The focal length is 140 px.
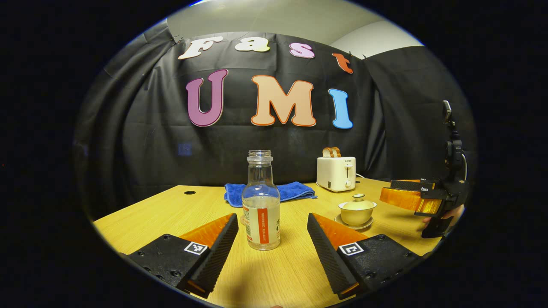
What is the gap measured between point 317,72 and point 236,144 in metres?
0.690

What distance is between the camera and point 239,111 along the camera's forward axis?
61.1cm

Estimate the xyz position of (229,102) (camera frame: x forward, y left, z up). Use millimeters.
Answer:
(600, 228, 306)

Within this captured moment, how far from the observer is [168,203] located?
0.347 metres

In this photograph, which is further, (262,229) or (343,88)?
(343,88)

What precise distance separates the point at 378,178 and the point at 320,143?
0.530 meters

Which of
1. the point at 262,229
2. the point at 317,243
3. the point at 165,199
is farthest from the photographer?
the point at 165,199

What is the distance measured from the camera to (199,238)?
0.083m

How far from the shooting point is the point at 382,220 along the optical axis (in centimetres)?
22.5

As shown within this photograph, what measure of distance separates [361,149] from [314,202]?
53.5cm

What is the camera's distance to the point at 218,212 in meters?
0.342

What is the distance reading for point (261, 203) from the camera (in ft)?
0.597

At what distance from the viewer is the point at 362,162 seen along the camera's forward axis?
0.716 m

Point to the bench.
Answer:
(162, 209)

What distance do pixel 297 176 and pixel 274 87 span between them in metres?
0.536

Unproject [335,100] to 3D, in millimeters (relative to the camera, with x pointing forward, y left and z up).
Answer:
(696, -357, 380)

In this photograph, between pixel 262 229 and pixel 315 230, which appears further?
pixel 262 229

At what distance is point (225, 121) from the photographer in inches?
23.91
